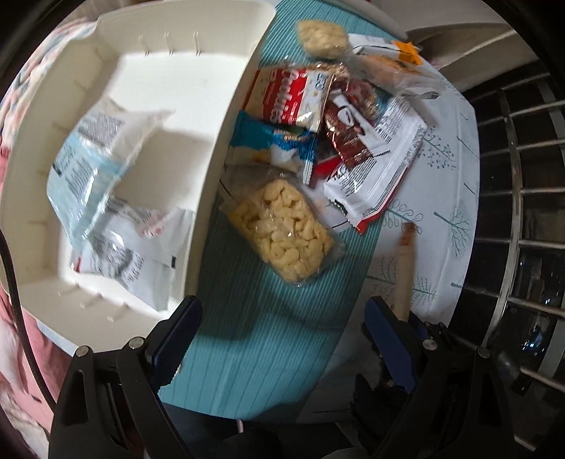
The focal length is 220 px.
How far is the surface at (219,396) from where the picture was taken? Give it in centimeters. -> 20.9 centimeters.
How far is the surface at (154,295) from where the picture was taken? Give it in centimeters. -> 15.6 centimeters.
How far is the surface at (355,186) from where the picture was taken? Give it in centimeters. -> 18.0 centimeters.
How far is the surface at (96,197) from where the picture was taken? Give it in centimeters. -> 11.5 centimeters.
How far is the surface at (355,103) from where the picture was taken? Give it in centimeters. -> 17.8 centimeters.
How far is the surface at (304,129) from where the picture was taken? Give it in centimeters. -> 16.6 centimeters.
